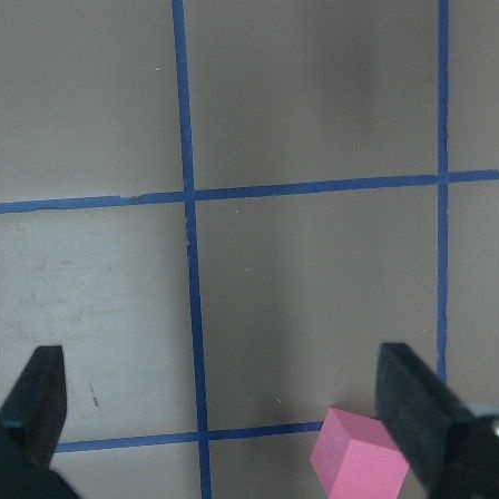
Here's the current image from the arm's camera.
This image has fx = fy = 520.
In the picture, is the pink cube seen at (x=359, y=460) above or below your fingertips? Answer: below
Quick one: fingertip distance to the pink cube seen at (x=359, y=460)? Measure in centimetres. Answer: 36.4 cm
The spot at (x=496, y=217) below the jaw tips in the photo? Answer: no
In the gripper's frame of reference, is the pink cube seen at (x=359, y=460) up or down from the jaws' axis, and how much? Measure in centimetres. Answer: down 21.9 cm
